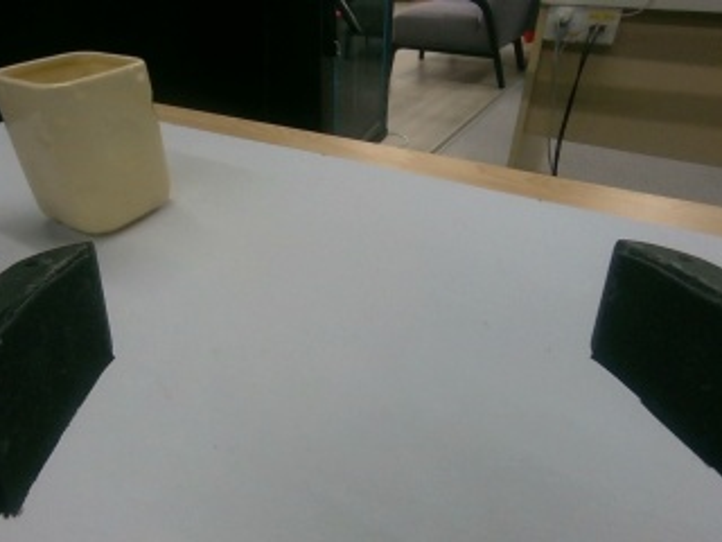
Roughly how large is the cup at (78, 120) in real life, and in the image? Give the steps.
True size ≈ 13.8 cm
Edges: (62, 55), (106, 230)
Size in the image = √((106 − 62)² + (230 − 55)²) = 180 px
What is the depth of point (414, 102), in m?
3.001
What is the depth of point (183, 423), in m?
0.225
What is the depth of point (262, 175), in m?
0.446
